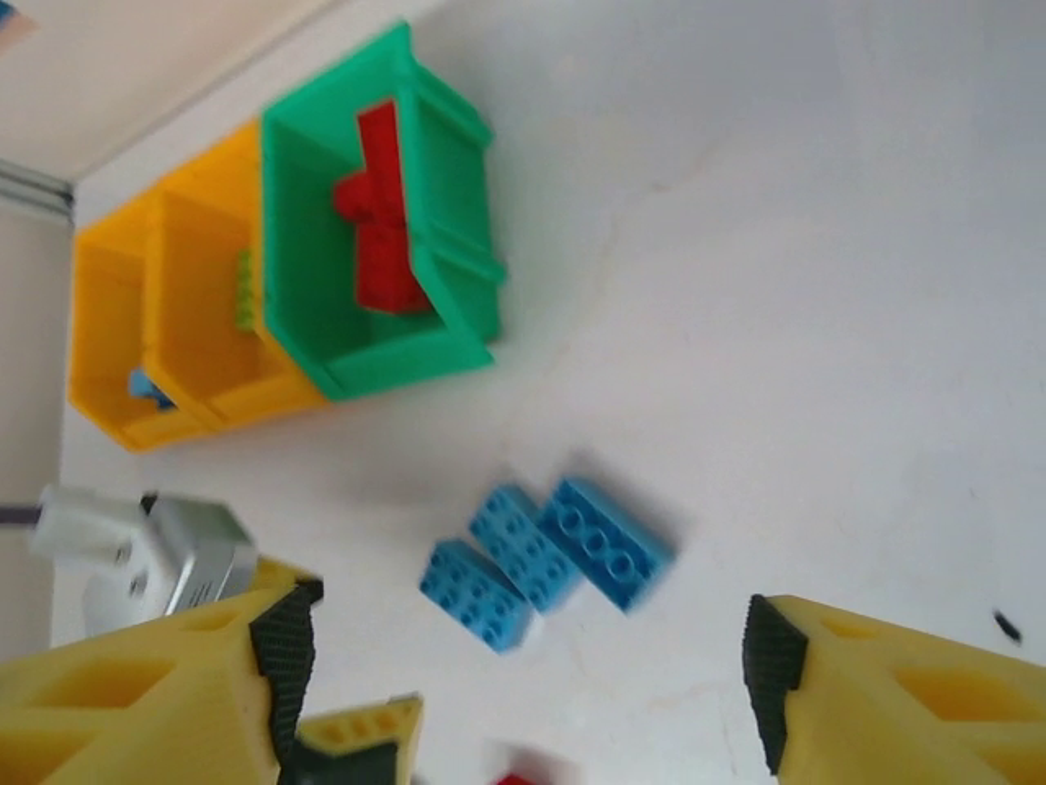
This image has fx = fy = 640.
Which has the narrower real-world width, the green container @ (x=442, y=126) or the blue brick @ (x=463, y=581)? blue brick
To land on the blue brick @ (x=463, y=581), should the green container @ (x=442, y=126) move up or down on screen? down
